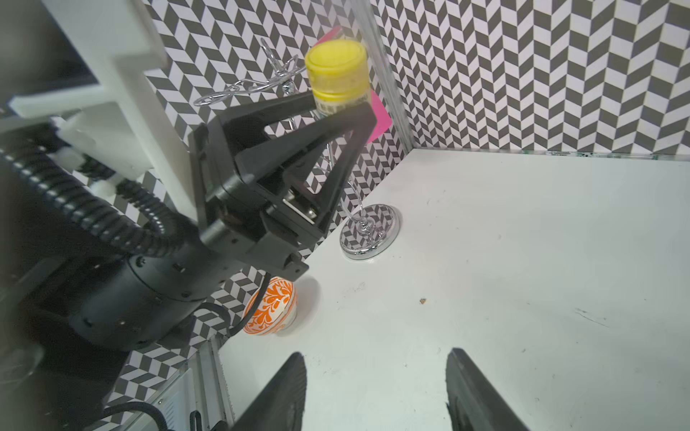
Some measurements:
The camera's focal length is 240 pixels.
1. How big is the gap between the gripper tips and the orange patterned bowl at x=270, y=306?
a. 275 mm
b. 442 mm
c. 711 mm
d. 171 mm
b.
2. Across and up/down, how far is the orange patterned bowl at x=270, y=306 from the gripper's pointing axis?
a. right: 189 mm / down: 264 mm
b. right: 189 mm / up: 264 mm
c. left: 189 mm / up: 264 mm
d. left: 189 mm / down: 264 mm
d.
